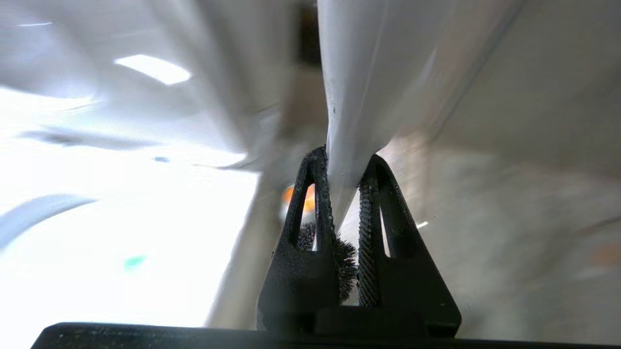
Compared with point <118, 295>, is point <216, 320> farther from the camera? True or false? False
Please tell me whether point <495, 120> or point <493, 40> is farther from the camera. point <495, 120>
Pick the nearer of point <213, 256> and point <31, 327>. point <213, 256>
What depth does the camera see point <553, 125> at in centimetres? 67.2
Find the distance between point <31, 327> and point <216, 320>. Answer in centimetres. 32.2
